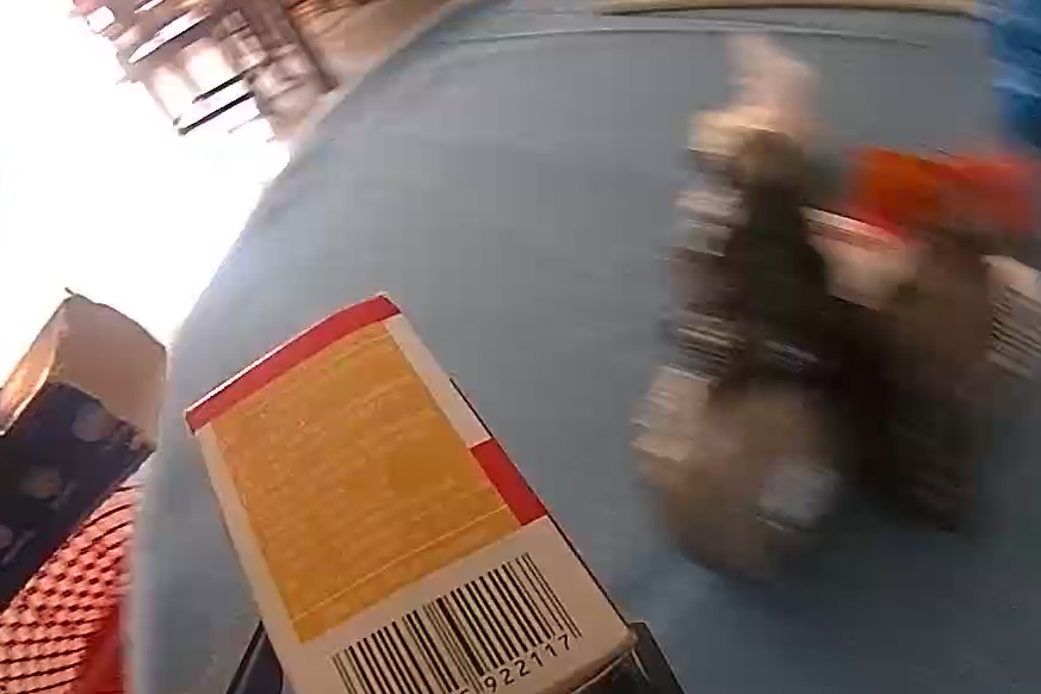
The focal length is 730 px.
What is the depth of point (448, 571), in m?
0.100
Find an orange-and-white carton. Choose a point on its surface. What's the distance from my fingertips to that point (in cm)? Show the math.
Where the fingertips would meet: at (430, 640), depth ~ 12.9 cm
Orange-and-white carton: at (409, 540), depth ~ 10.5 cm
Forward = object depth - fingertip depth = 10.5 - 12.9 = -2.4 cm
Right of the fingertips ~ -0.3 cm
Down from the fingertips ~ -2.2 cm
Distance = sqrt(forward**2 + right**2 + down**2) = sqrt((-2.4)**2 + (-0.3)**2 + (-2.2)**2) = 3.3 cm
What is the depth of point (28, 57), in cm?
413.9
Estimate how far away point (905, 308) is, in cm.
13.8
